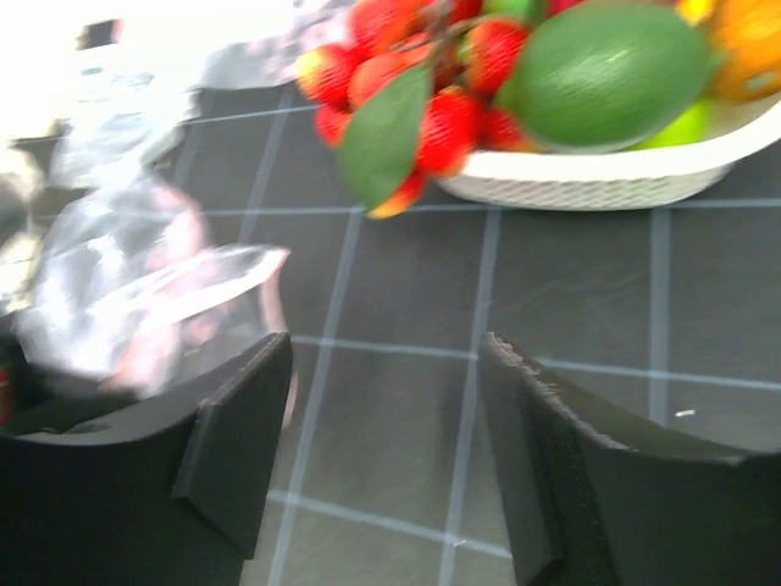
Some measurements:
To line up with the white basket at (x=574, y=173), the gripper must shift right.
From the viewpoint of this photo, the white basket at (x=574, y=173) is nine inches away.
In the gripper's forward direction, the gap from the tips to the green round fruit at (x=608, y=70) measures four inches.
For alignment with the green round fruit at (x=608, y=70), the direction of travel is right.
